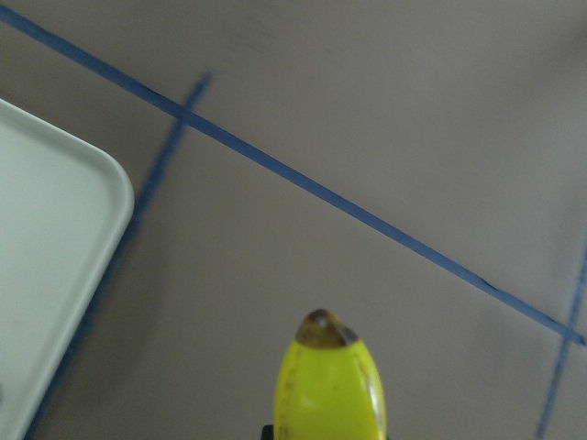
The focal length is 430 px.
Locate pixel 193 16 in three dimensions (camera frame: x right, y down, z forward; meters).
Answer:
(-0.078, -0.161, 0.335)

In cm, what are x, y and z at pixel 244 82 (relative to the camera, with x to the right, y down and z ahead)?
(-4.0, -11.3, 34.7)

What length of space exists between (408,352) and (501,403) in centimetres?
12.6

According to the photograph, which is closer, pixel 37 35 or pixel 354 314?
pixel 37 35

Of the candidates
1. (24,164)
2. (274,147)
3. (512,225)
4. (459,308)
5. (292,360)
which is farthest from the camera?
(512,225)

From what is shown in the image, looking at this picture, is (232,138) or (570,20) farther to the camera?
(570,20)

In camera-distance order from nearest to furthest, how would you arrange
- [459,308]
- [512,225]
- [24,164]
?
[24,164], [459,308], [512,225]

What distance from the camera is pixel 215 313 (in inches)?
12.95

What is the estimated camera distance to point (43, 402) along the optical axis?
277 mm

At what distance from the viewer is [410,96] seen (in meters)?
0.406

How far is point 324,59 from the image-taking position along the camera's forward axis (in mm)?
374

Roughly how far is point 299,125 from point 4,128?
0.213 m

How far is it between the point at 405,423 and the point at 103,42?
1.292ft

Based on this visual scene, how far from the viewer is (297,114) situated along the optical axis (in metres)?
0.363

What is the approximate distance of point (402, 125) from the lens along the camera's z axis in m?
0.401

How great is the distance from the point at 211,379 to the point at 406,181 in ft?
0.799

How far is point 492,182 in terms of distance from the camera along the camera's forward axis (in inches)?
17.29

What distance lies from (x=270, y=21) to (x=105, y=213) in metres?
0.206

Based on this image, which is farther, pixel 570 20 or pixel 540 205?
pixel 570 20

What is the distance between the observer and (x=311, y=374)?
0.119 metres

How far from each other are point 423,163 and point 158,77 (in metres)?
0.248

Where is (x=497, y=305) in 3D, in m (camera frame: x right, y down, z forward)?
(0.203, 0.083, 0.426)

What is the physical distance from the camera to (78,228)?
292 millimetres
